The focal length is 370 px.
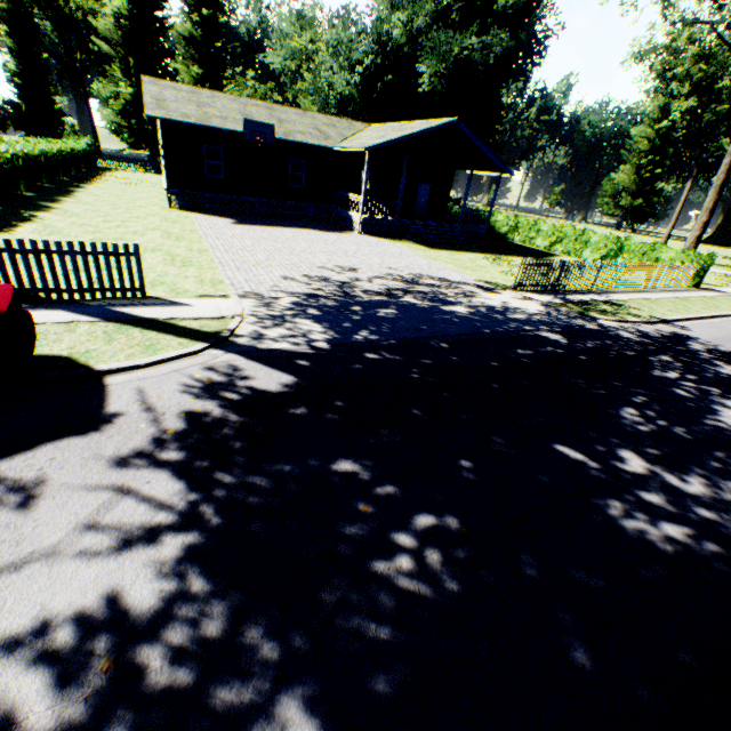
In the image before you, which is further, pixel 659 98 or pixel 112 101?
pixel 659 98

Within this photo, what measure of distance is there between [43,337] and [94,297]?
2.17 meters

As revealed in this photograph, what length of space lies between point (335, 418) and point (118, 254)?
640 cm

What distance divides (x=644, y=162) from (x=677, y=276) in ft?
203

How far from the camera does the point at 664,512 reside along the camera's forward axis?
4633 millimetres

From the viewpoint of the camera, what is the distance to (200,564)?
10.8 feet

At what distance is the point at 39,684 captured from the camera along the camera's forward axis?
2441mm

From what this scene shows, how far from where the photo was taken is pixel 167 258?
12.0m

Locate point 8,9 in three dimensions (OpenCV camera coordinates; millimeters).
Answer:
(-49103, -48946, 50281)

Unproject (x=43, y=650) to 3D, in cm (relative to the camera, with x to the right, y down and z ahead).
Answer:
(-229, 203, 261)

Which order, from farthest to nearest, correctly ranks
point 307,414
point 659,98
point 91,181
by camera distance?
point 659,98, point 91,181, point 307,414

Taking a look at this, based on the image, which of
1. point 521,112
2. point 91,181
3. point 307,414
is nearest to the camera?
point 307,414

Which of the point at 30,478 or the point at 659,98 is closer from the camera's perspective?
the point at 30,478

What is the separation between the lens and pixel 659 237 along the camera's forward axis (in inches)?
2724

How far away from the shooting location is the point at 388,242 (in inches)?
826

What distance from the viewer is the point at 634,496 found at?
4.82 m

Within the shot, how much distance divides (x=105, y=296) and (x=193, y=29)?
5676 cm

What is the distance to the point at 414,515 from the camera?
4.06m

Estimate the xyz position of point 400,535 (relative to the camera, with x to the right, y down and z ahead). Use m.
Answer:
(0.36, 1.77, 3.82)

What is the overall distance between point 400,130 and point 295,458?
922 inches

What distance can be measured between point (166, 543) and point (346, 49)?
143ft

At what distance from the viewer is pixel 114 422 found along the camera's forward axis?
4809 mm
